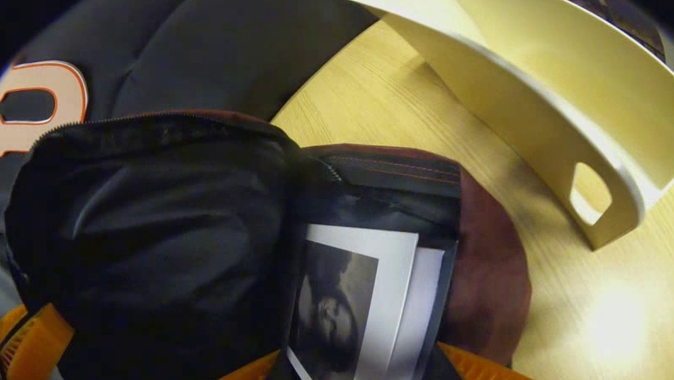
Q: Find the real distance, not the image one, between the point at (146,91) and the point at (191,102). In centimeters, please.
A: Approximately 9.6cm.
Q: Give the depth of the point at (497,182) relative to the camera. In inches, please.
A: 9.1in.
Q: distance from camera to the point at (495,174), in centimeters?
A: 23.4cm, roughly.
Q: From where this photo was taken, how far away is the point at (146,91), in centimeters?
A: Around 34.9cm.
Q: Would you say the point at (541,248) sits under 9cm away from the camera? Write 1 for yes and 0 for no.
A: 0
